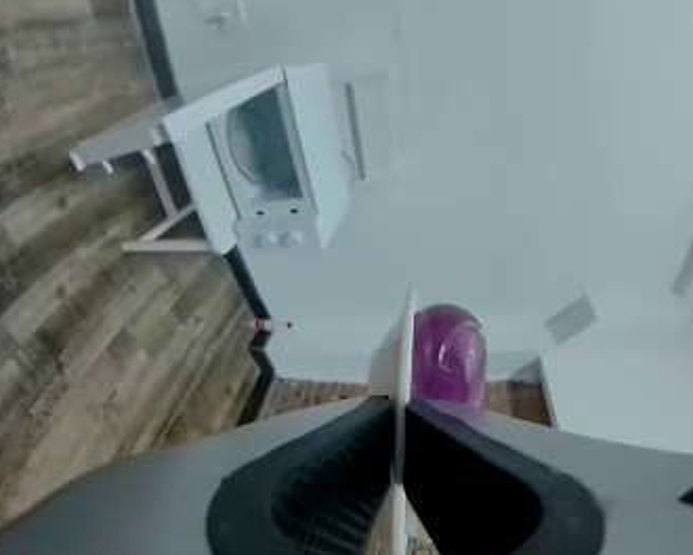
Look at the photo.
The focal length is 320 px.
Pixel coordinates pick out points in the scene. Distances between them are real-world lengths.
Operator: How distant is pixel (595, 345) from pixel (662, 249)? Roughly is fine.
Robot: 20 inches.
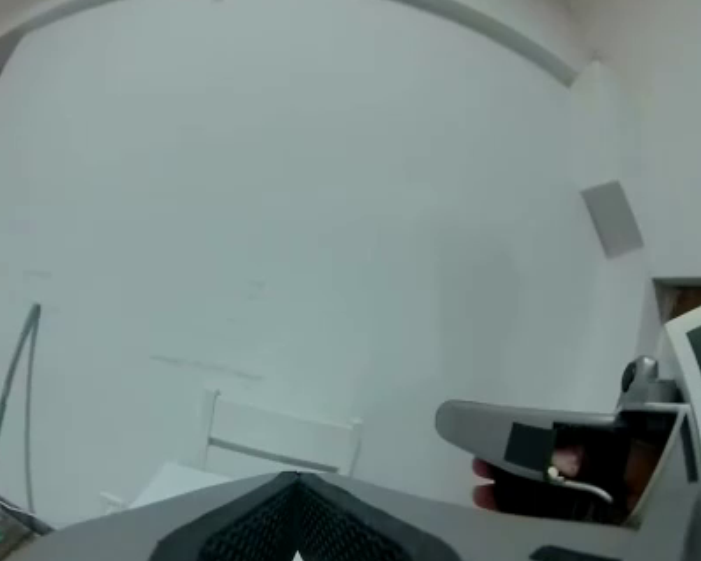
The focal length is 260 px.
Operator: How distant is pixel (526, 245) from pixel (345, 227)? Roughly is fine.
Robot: 19 inches.
